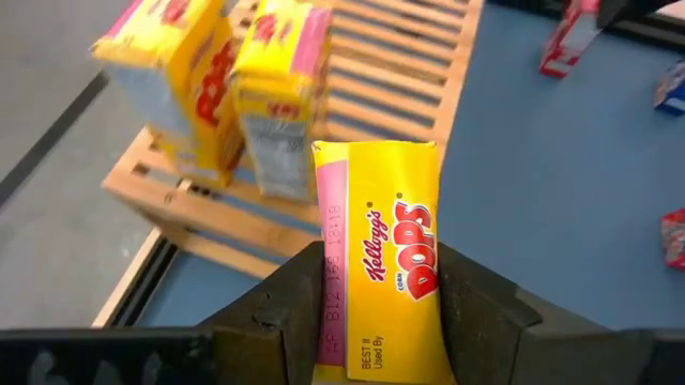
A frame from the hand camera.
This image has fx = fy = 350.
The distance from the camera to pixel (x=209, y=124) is 225 mm.
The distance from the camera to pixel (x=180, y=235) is 389 mm.
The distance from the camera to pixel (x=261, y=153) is 213 mm.
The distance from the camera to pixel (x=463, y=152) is 510 mm.
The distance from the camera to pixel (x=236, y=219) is 265 mm.
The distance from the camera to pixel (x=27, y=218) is 1243 mm.
